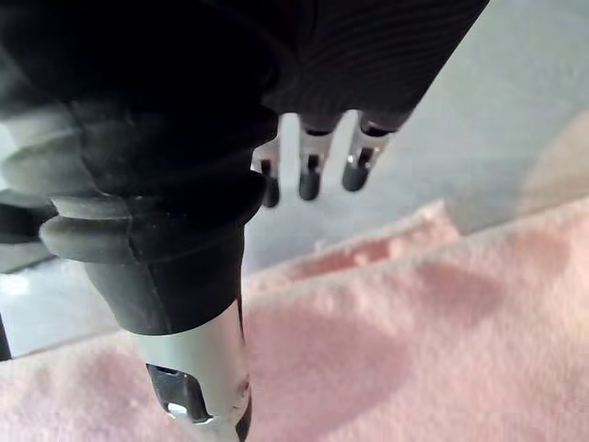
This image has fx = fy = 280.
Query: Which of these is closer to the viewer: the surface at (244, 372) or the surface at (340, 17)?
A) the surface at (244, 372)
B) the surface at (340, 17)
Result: B
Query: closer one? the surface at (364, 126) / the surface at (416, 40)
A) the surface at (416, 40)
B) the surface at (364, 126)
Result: A
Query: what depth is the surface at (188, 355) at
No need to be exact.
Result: 3 inches
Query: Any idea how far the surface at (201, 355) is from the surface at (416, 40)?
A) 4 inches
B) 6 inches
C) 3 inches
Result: A
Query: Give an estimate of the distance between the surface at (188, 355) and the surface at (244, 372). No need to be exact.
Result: 1 inch
